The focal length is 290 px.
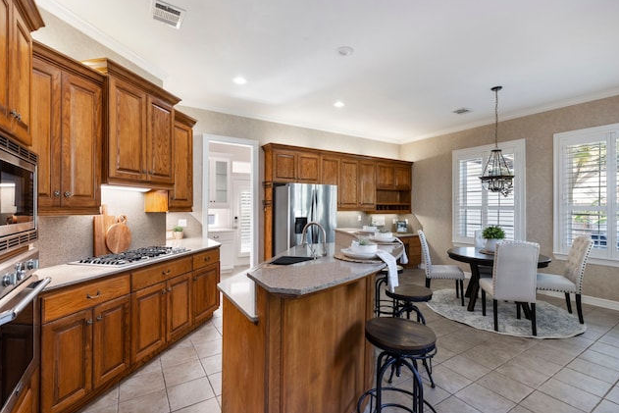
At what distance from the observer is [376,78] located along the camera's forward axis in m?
3.56

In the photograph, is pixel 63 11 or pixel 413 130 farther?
pixel 413 130

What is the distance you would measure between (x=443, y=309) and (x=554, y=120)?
11.1 ft

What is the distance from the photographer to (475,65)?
322cm

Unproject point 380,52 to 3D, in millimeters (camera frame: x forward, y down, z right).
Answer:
(2947, -1584, 725)

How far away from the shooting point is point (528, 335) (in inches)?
122

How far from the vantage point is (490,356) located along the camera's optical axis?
2.70 m

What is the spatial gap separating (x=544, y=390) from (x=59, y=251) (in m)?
3.91

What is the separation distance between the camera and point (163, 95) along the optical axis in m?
2.85

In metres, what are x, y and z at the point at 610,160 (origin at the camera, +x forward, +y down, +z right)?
(3.87, -0.62, 4.05)

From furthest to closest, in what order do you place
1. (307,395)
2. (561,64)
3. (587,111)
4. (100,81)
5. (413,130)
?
1. (413,130)
2. (587,111)
3. (561,64)
4. (100,81)
5. (307,395)

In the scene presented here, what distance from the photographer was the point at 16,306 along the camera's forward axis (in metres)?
1.11

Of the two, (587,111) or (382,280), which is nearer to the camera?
(382,280)

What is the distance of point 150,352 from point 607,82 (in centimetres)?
604

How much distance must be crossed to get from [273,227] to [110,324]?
112 inches

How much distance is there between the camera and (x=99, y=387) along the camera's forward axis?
2.04m

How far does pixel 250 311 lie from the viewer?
1.41m

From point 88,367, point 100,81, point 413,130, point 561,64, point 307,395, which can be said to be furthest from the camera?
point 413,130

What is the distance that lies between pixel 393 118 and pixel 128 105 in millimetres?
4171

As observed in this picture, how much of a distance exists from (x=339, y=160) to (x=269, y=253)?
2249 millimetres

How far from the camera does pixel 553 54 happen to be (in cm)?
301

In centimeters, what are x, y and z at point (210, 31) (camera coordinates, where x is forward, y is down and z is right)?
(264, -161, -91)

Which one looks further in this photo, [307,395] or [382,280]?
[382,280]
